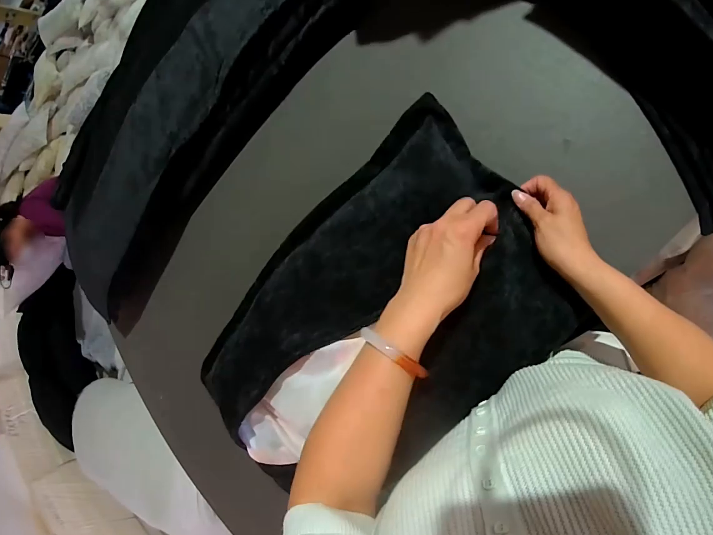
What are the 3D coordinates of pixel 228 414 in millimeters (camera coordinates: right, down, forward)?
(-178, 189, 471)

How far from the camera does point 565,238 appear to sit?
0.318 metres

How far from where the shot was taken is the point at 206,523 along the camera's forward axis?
3.432 ft

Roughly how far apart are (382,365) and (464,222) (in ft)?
0.471

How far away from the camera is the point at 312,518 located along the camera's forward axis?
258 mm

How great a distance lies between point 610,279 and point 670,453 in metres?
0.182

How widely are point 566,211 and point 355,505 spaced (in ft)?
1.094

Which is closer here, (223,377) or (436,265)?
(436,265)

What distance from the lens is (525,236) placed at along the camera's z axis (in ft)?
1.211

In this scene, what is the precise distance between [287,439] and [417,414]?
0.190 m

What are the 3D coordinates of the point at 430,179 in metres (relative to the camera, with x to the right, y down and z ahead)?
(0.074, -0.093, 0.391)

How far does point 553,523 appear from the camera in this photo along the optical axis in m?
0.164

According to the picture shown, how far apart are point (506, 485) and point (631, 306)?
0.642ft

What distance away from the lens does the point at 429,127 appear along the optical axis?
412mm

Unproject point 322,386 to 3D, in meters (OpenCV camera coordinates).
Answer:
(-0.038, 0.123, 0.390)

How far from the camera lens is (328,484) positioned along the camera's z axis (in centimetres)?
28.4

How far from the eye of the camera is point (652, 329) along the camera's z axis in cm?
25.8

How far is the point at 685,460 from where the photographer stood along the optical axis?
13.5cm

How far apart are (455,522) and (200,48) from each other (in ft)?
2.574
